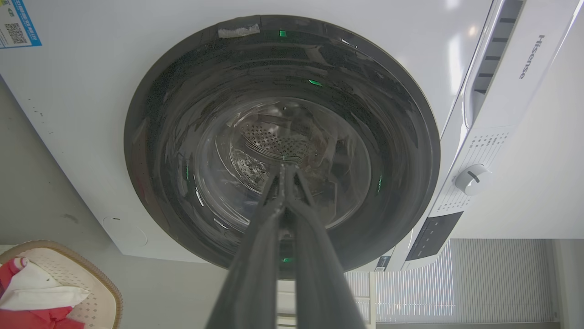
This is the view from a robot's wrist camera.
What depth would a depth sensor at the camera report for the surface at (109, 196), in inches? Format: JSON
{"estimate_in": 18.6}

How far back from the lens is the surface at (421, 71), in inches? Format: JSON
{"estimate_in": 11.4}

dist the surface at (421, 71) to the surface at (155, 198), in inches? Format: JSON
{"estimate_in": 18.3}

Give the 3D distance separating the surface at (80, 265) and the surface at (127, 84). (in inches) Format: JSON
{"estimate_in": 12.6}

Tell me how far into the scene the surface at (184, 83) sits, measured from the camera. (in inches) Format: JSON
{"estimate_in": 11.5}

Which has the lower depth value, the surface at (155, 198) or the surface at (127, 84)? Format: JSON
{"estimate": "surface at (127, 84)"}

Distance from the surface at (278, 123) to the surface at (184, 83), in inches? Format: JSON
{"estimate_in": 6.1}

